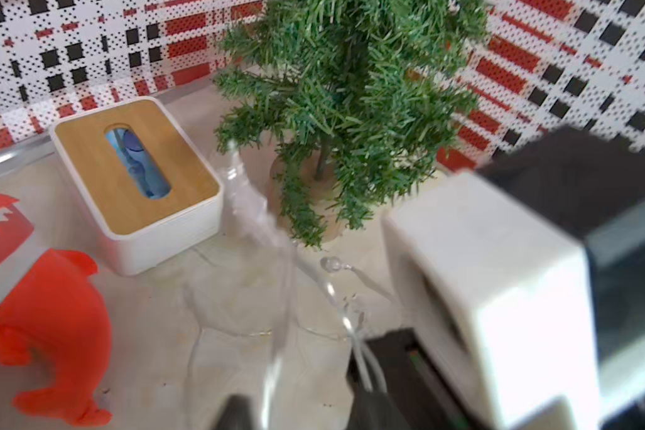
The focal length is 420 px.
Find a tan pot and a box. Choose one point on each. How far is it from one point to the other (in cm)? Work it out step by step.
Tan pot: pixel (319, 188), depth ≈ 44.4 cm
Box: pixel (148, 188), depth ≈ 43.4 cm
Offset in the image plane ≈ 17.6 cm
Depth offset = 44.4 - 43.4 = 1.0 cm
Straight-line distance = sqrt(offset in the image plane^2 + depth offset^2) = sqrt(17.6^2 + 1.0^2) = 17.6 cm
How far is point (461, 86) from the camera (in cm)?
63.6
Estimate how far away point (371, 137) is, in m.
0.319
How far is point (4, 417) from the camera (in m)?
0.331
